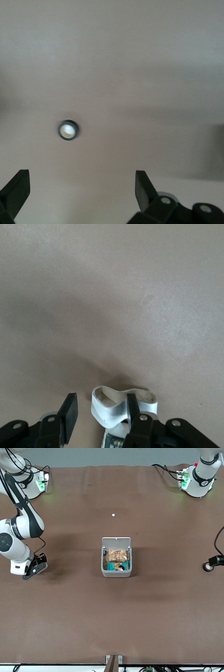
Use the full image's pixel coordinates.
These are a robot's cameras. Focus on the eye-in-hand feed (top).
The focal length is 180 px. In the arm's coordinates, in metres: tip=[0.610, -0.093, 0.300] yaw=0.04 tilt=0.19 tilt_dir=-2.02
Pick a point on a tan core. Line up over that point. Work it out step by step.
Tan core: at (68, 130)
Going straight down, the gripper lands at: (100, 107)
Gap right in the image ≈ -0.085 m
Gap up in the image ≈ -0.061 m
Image right, in the arm's axes = (cos(yaw), sin(yaw)) = (cos(0.04), sin(0.04)) = (0.999, 0.040)
Image up, in the arm's axes = (-sin(yaw), cos(yaw)) = (-0.040, 0.999)
Move = gap right · image right + gap up · image up = -0.085 · (0.999, 0.040) + (-0.061) · (-0.040, 0.999) = (-0.082, -0.064) m
Goal = tip + move = (0.610, -0.093) + (-0.082, -0.064) = (0.528, -0.157) m
Distance to move = √((-0.082)² + (-0.064)²) = 0.104 m
Already lined up (within 0.02 m)? 0.104 ≥ 0.02, so no
